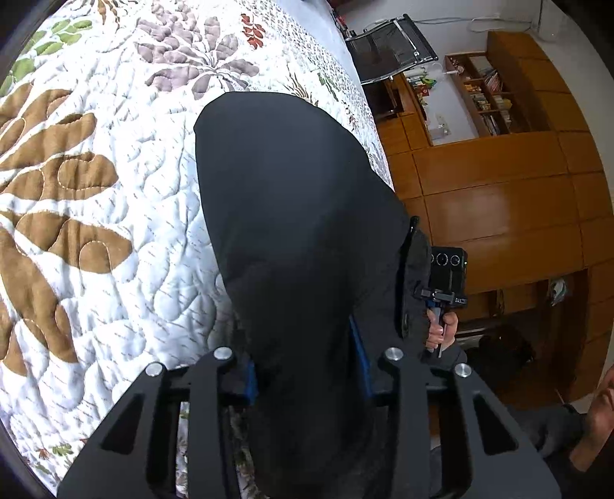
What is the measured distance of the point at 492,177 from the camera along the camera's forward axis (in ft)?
4.212

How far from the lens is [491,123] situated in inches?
59.85

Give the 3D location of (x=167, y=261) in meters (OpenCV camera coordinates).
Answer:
(-0.082, 0.005, 0.120)

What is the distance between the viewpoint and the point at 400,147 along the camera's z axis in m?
1.626

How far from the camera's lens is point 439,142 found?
194.3 cm

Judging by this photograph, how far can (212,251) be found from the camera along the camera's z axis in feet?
0.491

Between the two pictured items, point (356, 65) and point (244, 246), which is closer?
point (244, 246)

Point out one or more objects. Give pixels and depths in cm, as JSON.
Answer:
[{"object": "quilted bed", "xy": [114, 214], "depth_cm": 9.4}]

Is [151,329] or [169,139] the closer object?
[151,329]

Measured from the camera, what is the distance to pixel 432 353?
1.287 feet

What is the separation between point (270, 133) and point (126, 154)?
90 mm

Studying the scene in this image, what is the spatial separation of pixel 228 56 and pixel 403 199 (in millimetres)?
1706

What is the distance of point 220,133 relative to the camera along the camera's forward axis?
11.5 cm

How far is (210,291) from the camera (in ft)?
0.464

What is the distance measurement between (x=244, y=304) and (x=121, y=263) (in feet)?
0.232

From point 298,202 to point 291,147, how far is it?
0.030 metres

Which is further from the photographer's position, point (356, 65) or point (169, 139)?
point (356, 65)

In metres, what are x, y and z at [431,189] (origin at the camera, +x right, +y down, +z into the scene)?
(0.910, -0.470, 1.551)
